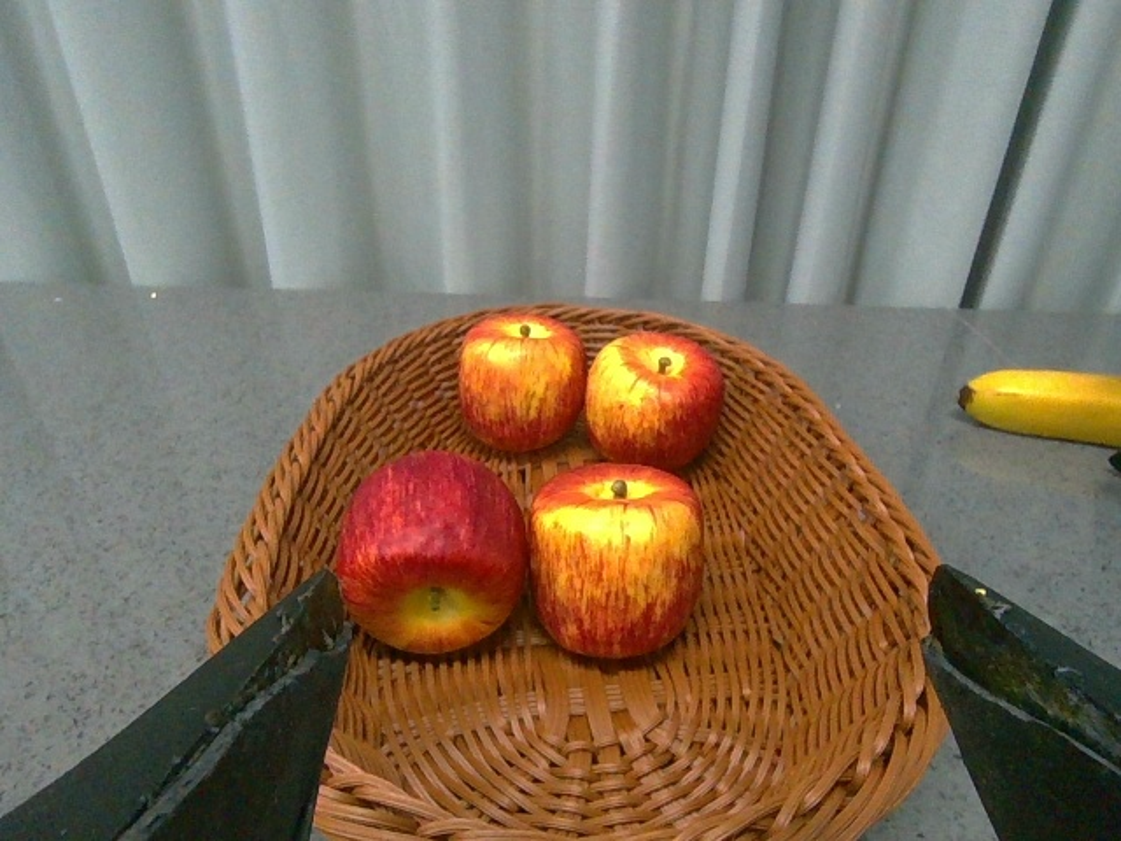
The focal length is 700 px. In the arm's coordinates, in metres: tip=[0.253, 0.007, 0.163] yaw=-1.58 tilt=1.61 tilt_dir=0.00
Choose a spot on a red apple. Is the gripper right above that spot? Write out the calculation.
Red apple: pixel (522, 363)
Where the gripper would land: below the picture
Gap right in the picture ≈ -0.026 m
Gap up in the picture ≈ 0.252 m
Picture right, in the arm's axes = (cos(yaw), sin(yaw)) = (cos(-1.58), sin(-1.58)) = (-0.009, -1.000)
Picture up, in the arm's axes = (-sin(yaw), cos(yaw)) = (1.000, -0.009)
Move = gap right * picture right + gap up * picture up = -0.026 * (-0.009, -1.000) + 0.252 * (1.000, -0.009) = (0.252, 0.024) m
Target = tip + move = (0.253, 0.007) + (0.252, 0.024) = (0.505, 0.031) m
Distance to move = sqrt(0.252^2 + 0.024^2) = 0.253 m
Lined up (within 0.02 m)? 0.253 >= 0.02, so no
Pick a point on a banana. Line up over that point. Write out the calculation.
Banana: pixel (1053, 403)
Where the gripper would land: below the picture
Gap right in the picture ≈ 0.299 m
Gap up in the picture ≈ 0.308 m
Picture right, in the arm's axes = (cos(yaw), sin(yaw)) = (cos(-1.58), sin(-1.58)) = (-0.009, -1.000)
Picture up, in the arm's axes = (-sin(yaw), cos(yaw)) = (1.000, -0.009)
Move = gap right * picture right + gap up * picture up = 0.299 * (-0.009, -1.000) + 0.308 * (1.000, -0.009) = (0.305, -0.302) m
Target = tip + move = (0.253, 0.007) + (0.305, -0.302) = (0.558, -0.295) m
Distance to move = sqrt(0.305^2 + (-0.302)^2) = 0.429 m
Lined up before the move (within 0.02 m)? 0.429 >= 0.02, so no
